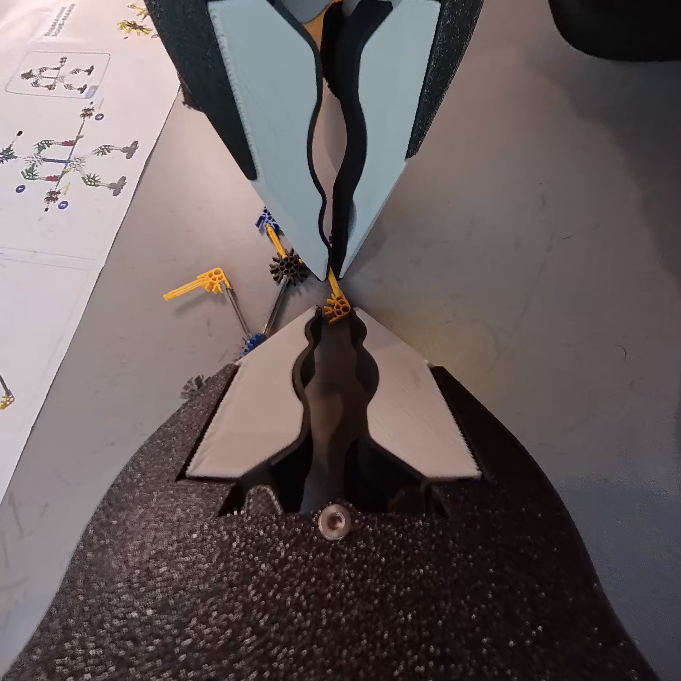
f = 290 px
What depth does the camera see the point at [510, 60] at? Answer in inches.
7.8 inches
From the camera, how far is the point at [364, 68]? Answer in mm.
87 millimetres
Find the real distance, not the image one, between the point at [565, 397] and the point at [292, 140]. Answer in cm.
16.1 centimetres
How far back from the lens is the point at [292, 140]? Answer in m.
0.094 metres
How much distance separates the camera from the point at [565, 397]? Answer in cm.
13.7 centimetres
